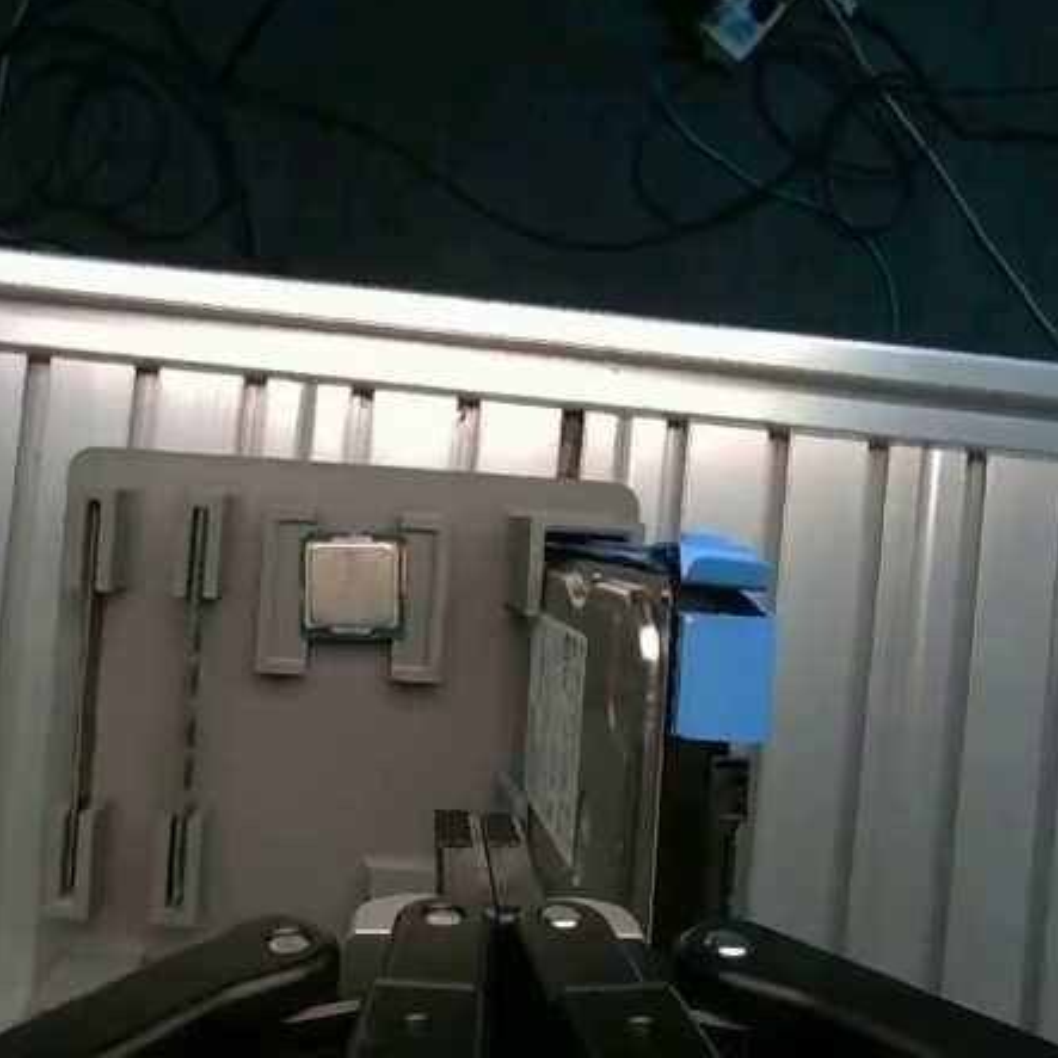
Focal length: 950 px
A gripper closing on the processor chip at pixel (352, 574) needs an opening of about 3 centimetres.
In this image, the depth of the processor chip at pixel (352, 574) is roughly 33 centimetres.
